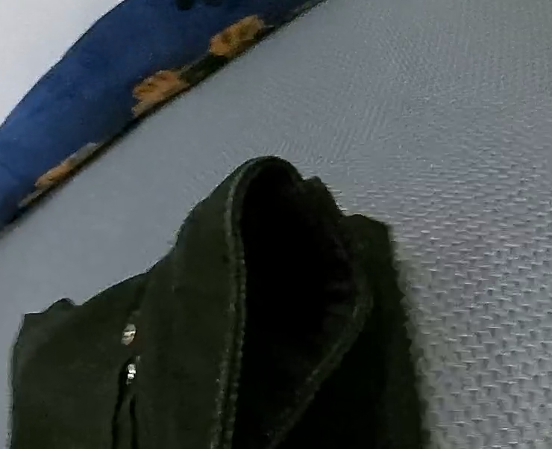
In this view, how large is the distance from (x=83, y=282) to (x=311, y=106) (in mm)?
231

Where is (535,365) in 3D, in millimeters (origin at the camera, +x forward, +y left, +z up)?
(142, -96, -42)

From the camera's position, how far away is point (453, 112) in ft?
0.808

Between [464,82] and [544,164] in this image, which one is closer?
[544,164]

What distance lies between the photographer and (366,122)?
28.2 cm

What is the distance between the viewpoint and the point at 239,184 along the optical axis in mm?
118

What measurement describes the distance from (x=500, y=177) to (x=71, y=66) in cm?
47.1

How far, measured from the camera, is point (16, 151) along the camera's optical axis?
53.2 cm

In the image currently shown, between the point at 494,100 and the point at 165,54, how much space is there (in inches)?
13.33

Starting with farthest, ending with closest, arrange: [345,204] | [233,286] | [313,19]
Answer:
[313,19]
[345,204]
[233,286]

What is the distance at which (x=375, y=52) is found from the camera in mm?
329

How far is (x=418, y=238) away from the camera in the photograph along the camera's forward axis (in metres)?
0.207

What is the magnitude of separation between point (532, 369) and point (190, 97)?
0.417m

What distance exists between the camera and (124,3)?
46.2cm

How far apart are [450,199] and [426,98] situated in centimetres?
8.5

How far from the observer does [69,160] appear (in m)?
0.541

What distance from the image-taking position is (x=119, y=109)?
497 mm

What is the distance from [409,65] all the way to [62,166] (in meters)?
0.437

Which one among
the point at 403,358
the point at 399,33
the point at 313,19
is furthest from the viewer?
the point at 313,19

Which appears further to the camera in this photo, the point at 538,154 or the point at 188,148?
the point at 188,148

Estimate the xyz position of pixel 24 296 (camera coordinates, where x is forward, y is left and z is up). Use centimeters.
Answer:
(42.6, 25.9, -6.5)

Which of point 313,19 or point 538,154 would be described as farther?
point 313,19

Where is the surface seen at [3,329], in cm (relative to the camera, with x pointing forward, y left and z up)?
(41.9, 28.7, -10.1)
